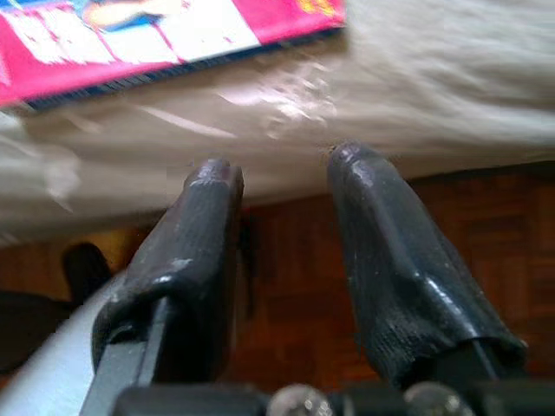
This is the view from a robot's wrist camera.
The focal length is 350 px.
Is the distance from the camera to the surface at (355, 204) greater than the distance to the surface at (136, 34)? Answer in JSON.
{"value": false}
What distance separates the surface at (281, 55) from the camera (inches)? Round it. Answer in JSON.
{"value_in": 8}
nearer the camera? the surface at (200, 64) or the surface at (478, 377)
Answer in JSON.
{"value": "surface at (478, 377)"}
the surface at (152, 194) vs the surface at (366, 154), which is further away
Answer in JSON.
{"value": "surface at (152, 194)"}
